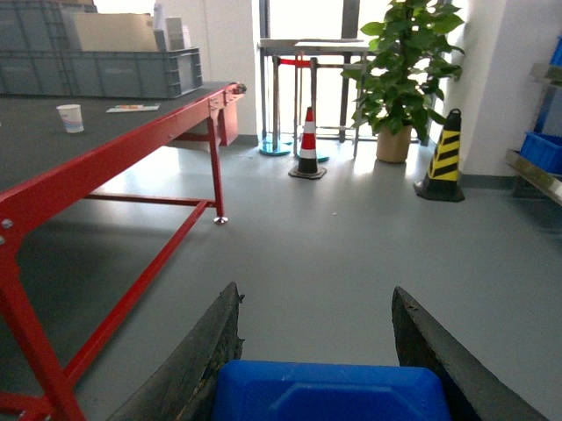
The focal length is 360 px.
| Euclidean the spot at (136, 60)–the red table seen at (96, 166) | 98.5 centimeters |
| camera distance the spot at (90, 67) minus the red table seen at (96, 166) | 79.9 centimeters |
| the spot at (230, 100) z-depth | 227.3 centimeters |
